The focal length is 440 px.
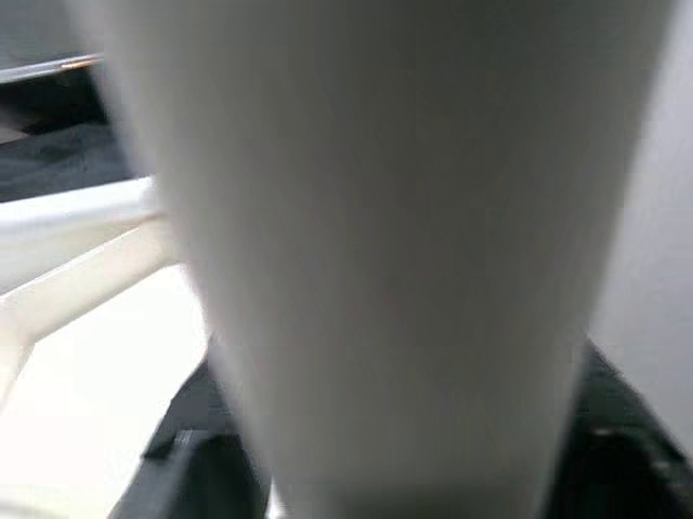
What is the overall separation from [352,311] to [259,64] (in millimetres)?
27

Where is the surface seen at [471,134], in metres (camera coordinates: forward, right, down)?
(0.041, 0.012, -0.011)

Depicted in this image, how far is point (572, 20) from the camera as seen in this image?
0.121ft

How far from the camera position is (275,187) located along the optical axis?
44 mm

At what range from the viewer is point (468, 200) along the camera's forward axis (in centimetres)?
4.3

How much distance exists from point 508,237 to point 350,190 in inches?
0.68

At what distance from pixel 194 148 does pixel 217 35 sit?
0.011m

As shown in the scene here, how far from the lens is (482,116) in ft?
0.131

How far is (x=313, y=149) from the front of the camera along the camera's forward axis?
0.137 feet

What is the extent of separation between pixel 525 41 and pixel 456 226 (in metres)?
0.018

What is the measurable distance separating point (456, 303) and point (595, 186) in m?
0.019

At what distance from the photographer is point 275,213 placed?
45 millimetres

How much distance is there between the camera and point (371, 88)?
39mm

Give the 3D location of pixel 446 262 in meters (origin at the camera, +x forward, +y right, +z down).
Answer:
(0.046, 0.011, 0.001)

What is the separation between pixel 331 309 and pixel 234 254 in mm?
13

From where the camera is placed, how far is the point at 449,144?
0.041 meters

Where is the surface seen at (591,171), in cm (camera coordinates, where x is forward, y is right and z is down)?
(4.5, 2.6, -0.9)

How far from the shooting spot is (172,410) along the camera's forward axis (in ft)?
0.213
